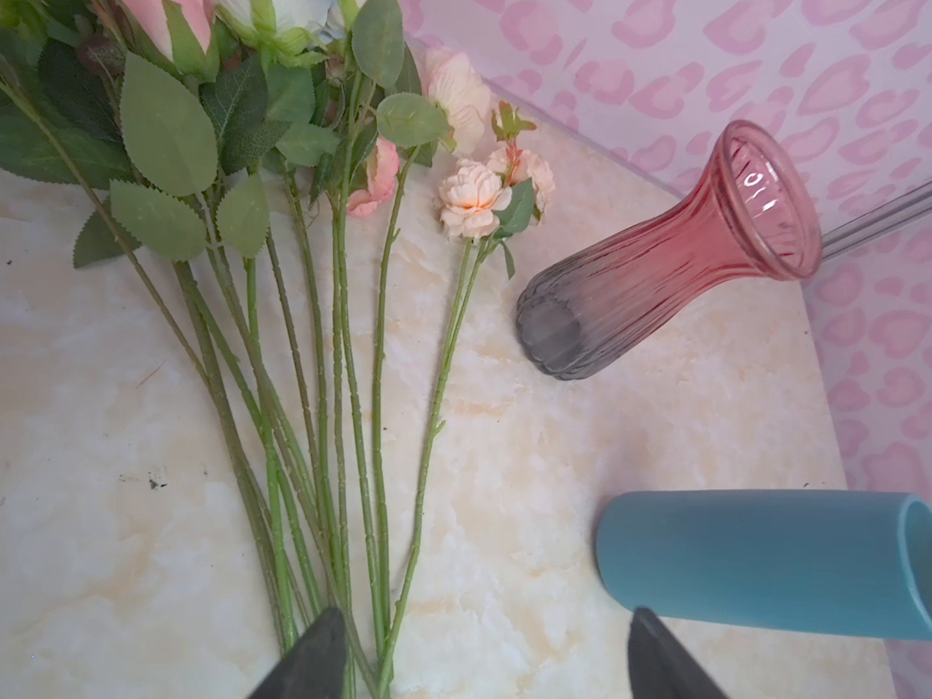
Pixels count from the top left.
Suppose one were moved onto the camera's line of sight to the other, both keeping their distances. Which of the vase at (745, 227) or the rose at (476, 192) would do the blocking? Return JSON. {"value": "the vase"}
If the gripper were directly over the rose at (476, 192) but should be over the vase, which way should it shift to correct the error, right or left? Return JSON. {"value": "right"}
Is it true that the vase is anywhere but the right half of the image? Return JSON. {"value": "no"}
Moving straight at a fixed speed, which of the rose at (476, 192) or the vase would take the camera fewer seconds to touch? Return JSON. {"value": "the vase"}
